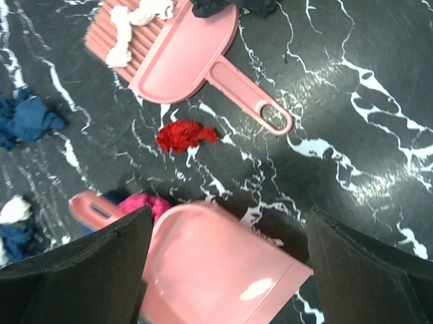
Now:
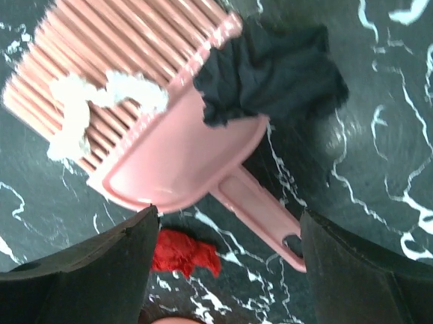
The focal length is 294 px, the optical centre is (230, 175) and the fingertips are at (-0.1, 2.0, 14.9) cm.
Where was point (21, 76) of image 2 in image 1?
[96, 22]
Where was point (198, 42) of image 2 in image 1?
out of view
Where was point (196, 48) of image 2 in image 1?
out of view
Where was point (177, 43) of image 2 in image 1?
out of view
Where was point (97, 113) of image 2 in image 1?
[136, 34]
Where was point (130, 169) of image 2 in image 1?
[155, 72]
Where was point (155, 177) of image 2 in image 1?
[171, 75]
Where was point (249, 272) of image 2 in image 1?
[241, 151]
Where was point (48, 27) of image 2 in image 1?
out of view
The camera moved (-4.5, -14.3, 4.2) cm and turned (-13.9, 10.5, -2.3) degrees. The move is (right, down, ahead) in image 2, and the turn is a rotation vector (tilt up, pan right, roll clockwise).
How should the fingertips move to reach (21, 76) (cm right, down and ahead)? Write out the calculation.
Match in image 1: (96, 22)
Lens distortion: small
With the camera's turn undone = (96, 22) rotated by (13.9, -10.5, 2.3) degrees = (-3, -122)
Disparity in y = -122 − 76 = -198 px
Pixels from centre = -122 − 175 = -297 px
Depth = (focal length × move down − pixels from centre × move ahead) ÷ disparity = (294 × (-14.3) − (-297) × 4.2) ÷ (-198) = (-4204.2 − (-1247.4)) ÷ (-198) = -2956.8 ÷ (-198) = 14.9 cm
Right of the camera ≈ -10.8 cm
Down from the camera ≈ -5.1 cm
From the fingertips = (right, down, depth) − fingertips = (-10.8, -5.1, 14.9) − (-0.1, 2.0, 14.9) = (-10.7, -7.1, 0.0) cm
Would closing now pinch that exact spot? no
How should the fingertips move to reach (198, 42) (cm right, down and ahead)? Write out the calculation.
Match in image 1: out of view, so can't triangulate
Depth by eye ≈ 12.9 cm
Right of the camera = (x − centre x) × depth ÷ focal length = (198 − 230) × 12.9 ÷ 294 = -1.4 cm
Down from the camera = (y − centre y) × depth ÷ focal length = (42 − 175) × 12.9 ÷ 294 = -5.8 cm
From the fingertips = (right, down, depth) − fingertips = (-1.4, -5.8, 12.9) − (-0.1, 2.0, 14.9) = (-1.3, -7.8, -2.0) cm
Would closing now pinch that exact spot? no
